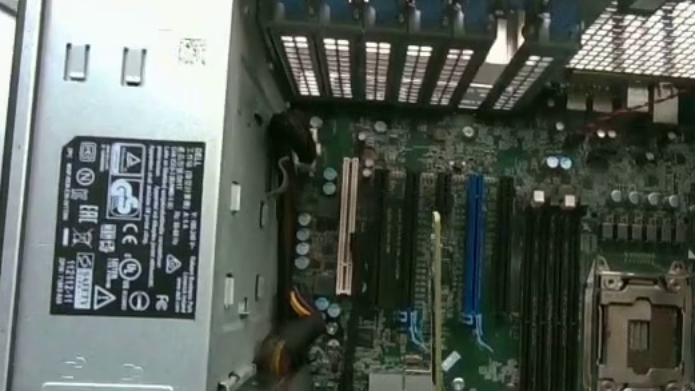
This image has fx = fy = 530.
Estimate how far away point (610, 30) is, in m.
0.27
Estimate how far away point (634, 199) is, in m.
0.35
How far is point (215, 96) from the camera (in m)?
0.19
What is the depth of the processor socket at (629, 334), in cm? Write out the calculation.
Real span ≈ 7.4 cm
Endpoints: (584, 334), (690, 334)
Span in pixels = 690 − 584 = 106 px
Depth = focal length × real span / span in pixels = 530 × 7.4 / 106 = 37.0 cm
